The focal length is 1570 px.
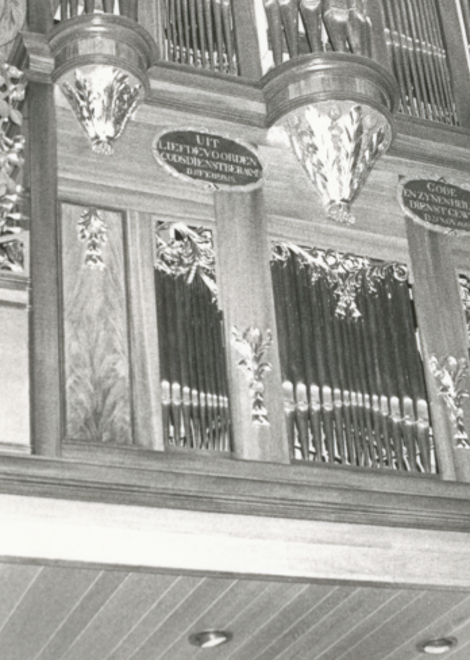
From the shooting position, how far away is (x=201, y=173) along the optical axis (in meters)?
7.20

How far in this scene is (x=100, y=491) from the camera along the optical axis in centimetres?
622

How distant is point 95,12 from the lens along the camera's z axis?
7.16 m

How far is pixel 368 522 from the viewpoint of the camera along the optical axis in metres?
6.64

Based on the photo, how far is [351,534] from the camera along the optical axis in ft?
21.6

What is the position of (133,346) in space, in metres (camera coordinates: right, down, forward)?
(-0.43, 0.07, 6.62)

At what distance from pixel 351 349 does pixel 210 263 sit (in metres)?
0.75

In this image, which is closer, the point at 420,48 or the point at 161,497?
the point at 161,497

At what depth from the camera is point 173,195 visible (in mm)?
7075

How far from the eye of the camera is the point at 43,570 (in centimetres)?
612

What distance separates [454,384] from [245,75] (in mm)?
1837

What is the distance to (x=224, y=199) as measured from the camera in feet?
23.6

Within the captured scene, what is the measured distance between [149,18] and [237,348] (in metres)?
1.87

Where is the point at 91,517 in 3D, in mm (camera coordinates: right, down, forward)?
(-556, 722, 6177)

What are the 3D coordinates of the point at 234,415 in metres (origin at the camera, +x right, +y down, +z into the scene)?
(0.00, 0.36, 6.67)

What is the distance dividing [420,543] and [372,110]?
81.2 inches

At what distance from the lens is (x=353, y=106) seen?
24.1ft

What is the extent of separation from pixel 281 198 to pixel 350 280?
19.8 inches

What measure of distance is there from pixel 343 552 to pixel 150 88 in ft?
7.68

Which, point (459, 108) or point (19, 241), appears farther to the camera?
point (459, 108)

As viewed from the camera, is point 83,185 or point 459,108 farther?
point 459,108
